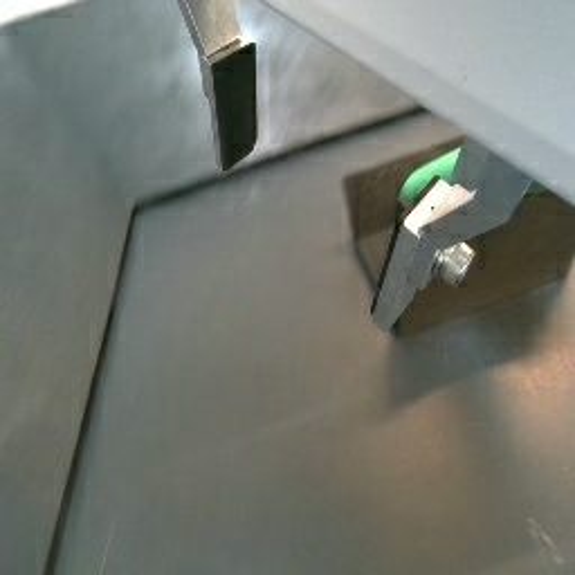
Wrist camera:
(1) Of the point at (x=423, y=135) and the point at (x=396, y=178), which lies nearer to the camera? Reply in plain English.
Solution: the point at (x=396, y=178)
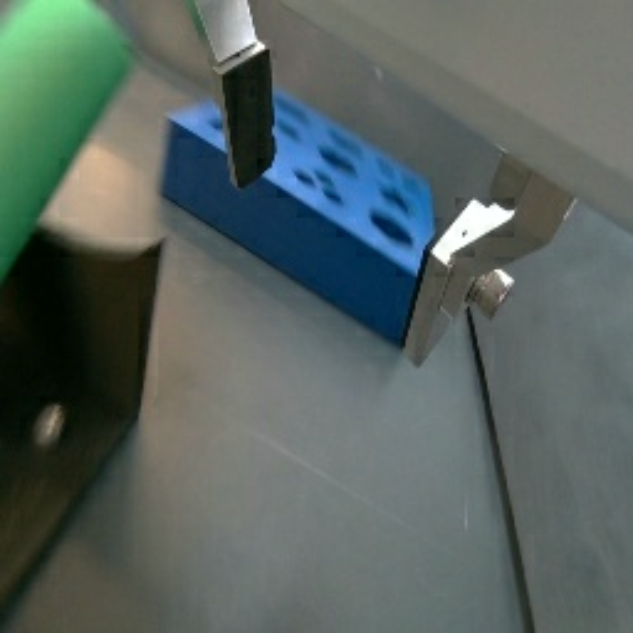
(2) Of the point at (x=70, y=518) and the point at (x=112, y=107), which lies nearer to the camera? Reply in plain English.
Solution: the point at (x=70, y=518)
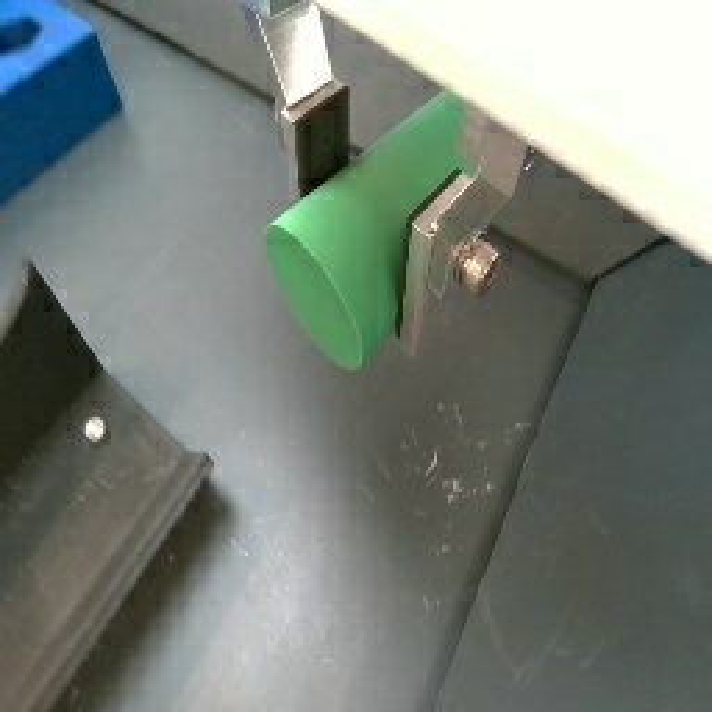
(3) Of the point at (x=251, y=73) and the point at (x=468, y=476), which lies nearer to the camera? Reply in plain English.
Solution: the point at (x=468, y=476)
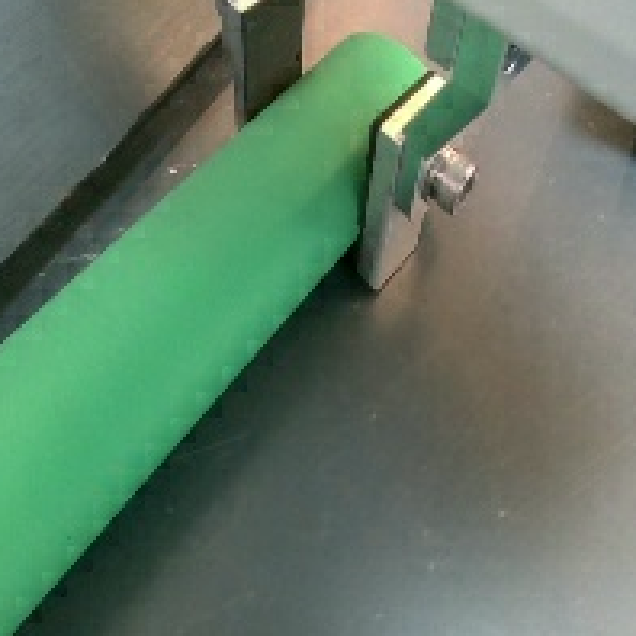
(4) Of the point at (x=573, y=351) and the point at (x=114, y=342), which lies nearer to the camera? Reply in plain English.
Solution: the point at (x=114, y=342)
